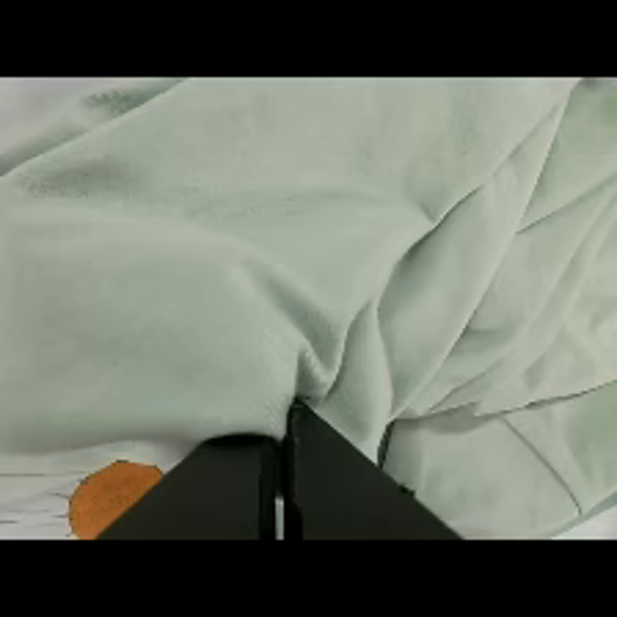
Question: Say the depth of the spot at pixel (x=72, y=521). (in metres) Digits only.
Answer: 0.243

